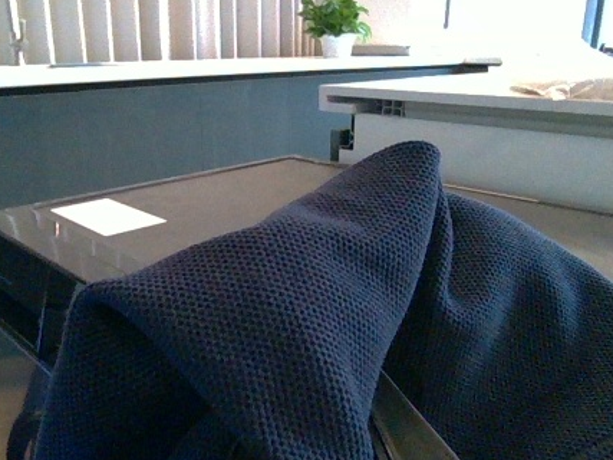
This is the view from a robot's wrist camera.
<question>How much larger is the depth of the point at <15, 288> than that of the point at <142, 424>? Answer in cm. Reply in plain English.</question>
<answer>The additional distance from the camera to the point at <15, 288>, beyond the point at <142, 424>, is 43.6 centimetres.</answer>
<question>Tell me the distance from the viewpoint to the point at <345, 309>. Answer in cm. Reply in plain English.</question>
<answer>In this image, the depth of the point at <345, 309> is roughly 7.6 centimetres.</answer>
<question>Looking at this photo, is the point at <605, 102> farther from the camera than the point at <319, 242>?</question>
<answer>Yep.</answer>
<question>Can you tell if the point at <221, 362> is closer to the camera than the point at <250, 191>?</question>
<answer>Yep.</answer>
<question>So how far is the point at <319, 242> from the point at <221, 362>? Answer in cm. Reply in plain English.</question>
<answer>The actual distance between the point at <319, 242> and the point at <221, 362> is close to 2.4 centimetres.</answer>
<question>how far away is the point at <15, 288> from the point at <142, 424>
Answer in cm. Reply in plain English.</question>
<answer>The Euclidean distance from the point at <142, 424> to the point at <15, 288> measures 50.3 centimetres.</answer>
